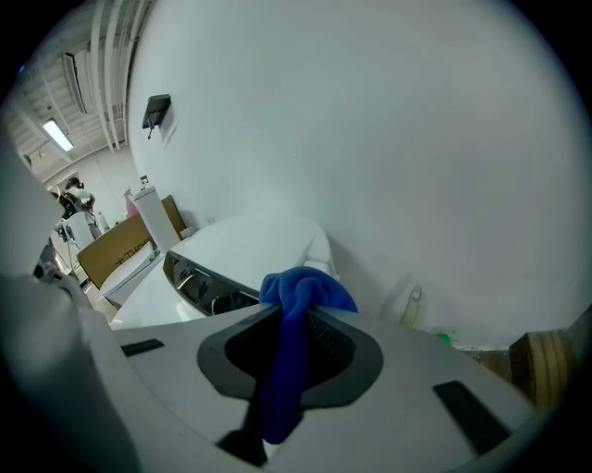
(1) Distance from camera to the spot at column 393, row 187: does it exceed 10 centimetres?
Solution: yep
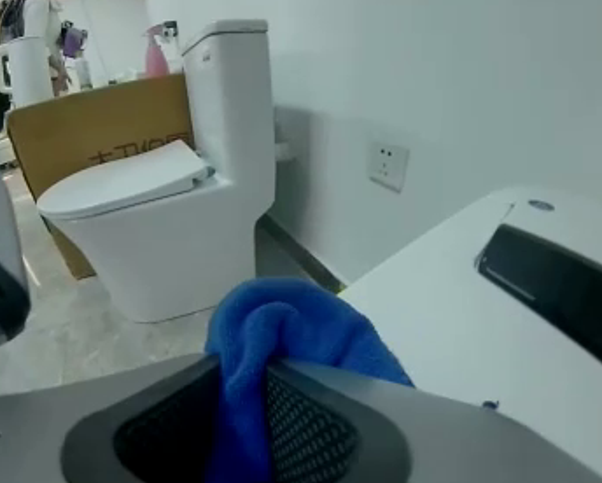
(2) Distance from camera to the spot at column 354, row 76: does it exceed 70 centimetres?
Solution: nope
